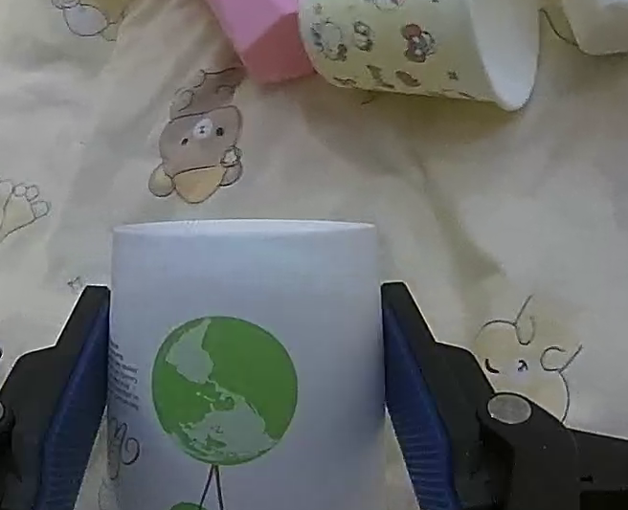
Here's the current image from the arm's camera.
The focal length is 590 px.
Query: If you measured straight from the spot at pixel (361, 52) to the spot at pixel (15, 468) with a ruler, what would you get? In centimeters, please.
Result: 16.1 centimeters
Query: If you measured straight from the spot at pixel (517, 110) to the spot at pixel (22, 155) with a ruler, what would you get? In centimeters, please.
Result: 25.8 centimeters
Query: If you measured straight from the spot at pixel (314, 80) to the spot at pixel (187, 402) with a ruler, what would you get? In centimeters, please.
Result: 18.3 centimeters
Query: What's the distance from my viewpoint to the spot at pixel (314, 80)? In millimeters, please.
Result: 243 millimeters
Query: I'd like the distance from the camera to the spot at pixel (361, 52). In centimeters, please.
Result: 18.6 centimeters
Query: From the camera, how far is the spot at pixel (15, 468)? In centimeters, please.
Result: 7.0 centimeters
